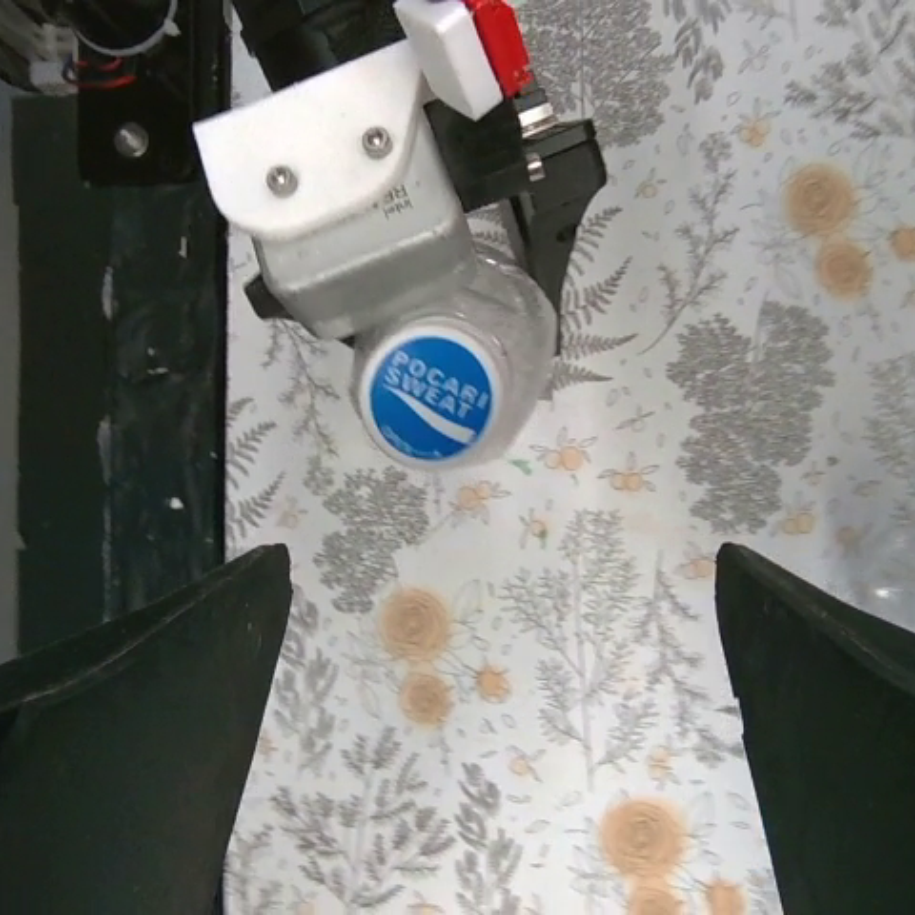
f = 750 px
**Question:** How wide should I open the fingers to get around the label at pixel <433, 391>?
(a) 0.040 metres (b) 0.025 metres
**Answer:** b

